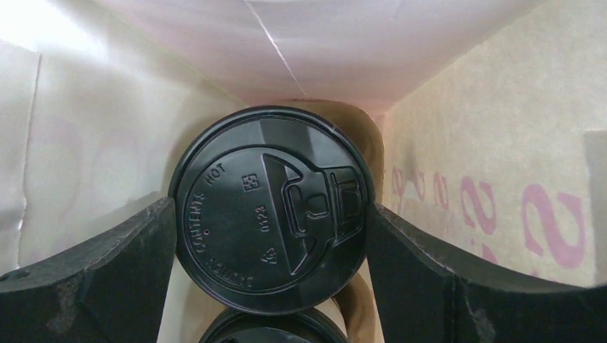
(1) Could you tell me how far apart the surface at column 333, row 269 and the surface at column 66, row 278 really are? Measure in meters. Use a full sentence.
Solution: The real-world distance between the surface at column 333, row 269 and the surface at column 66, row 278 is approximately 0.097 m.
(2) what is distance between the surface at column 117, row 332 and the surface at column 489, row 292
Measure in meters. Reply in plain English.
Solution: Straight-line distance, the surface at column 117, row 332 to the surface at column 489, row 292: 0.084 m.
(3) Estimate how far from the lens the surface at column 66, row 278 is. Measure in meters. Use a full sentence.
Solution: From the look of it, the surface at column 66, row 278 is 0.070 m from the camera.
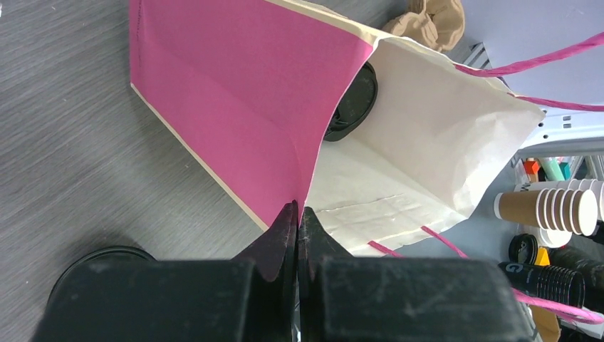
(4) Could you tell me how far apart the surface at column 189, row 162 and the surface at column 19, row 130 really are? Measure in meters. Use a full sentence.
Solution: The real-world distance between the surface at column 189, row 162 and the surface at column 19, row 130 is approximately 0.149 m.
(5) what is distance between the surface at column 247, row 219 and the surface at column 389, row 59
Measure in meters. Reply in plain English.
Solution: Straight-line distance, the surface at column 247, row 219 to the surface at column 389, row 59: 0.247 m.
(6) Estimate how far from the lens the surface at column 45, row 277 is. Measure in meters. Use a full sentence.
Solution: From the look of it, the surface at column 45, row 277 is 0.281 m from the camera.
